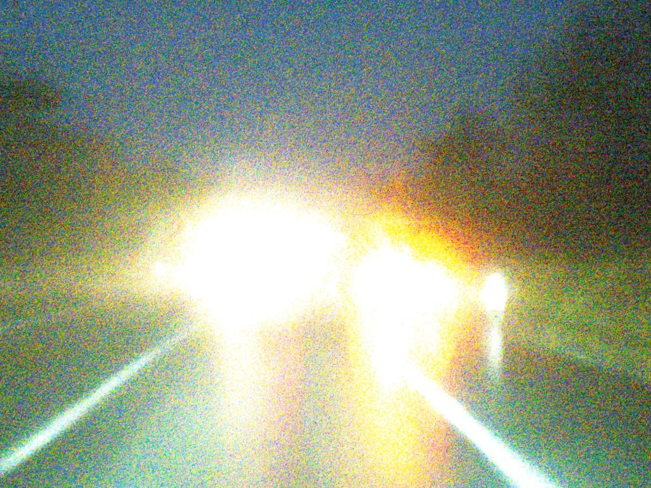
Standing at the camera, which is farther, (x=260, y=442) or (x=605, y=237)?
(x=605, y=237)

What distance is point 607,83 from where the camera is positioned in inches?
1131

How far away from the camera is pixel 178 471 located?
6458 mm

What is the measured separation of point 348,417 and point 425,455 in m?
1.71

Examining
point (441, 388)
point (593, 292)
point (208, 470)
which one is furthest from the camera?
point (593, 292)

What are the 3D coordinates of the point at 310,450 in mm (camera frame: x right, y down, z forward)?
(-121, 1586, 7217)

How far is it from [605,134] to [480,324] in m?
8.07

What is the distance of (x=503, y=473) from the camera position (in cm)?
677

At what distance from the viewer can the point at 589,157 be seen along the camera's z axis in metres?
31.3

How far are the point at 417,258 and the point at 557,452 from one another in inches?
699

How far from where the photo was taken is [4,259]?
45.1 m

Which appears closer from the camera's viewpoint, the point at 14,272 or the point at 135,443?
the point at 135,443

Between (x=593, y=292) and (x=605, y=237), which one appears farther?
(x=605, y=237)

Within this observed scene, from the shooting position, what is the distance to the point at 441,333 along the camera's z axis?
24.9 m

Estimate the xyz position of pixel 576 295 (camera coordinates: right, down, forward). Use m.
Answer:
(8.24, 1.63, 29.48)

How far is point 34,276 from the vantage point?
45.7 metres

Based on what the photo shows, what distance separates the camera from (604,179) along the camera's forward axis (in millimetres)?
30868

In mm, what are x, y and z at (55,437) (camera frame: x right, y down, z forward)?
(-2315, 1586, 7683)

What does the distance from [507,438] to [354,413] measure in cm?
169

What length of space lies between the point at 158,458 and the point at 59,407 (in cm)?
187

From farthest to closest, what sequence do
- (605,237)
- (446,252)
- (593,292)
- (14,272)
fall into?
(14,272) > (605,237) > (593,292) > (446,252)

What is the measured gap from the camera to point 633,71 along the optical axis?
92.8 ft

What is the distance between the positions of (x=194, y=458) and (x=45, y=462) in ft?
3.68
